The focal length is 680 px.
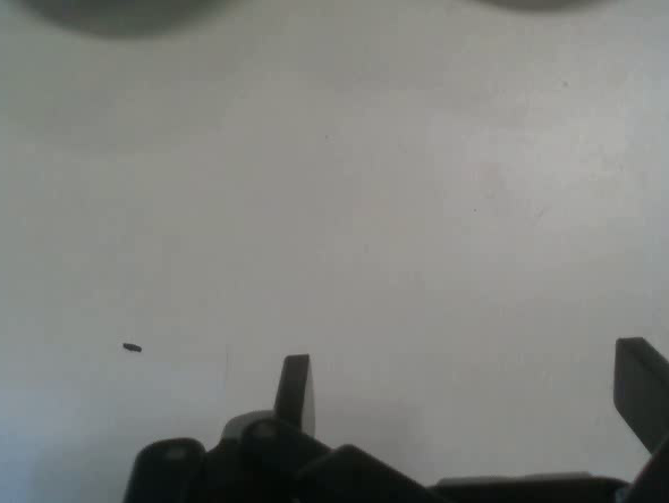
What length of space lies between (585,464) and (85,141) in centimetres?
28.1

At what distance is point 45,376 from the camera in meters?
0.322

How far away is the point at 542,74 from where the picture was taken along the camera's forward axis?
0.331 metres

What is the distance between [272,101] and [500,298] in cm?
14.4

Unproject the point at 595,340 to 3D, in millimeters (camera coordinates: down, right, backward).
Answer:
(42, 124, -327)

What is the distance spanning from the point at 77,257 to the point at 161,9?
0.124 metres

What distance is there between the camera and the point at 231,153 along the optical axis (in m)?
0.327

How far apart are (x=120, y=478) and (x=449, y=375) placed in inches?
6.33

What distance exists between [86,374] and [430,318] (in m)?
0.163

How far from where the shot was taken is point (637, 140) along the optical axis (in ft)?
1.085

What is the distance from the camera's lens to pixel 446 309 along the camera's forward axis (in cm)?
32.6

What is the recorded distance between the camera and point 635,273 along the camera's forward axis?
0.328 metres

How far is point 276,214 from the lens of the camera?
1.072 feet

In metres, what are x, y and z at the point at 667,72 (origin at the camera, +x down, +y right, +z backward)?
(-0.086, 0.160, -0.332)

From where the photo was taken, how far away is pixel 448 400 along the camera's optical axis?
325 mm

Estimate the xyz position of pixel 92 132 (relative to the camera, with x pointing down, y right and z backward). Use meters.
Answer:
(-0.056, -0.114, -0.327)

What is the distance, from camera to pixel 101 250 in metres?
0.325

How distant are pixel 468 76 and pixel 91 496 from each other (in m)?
0.266
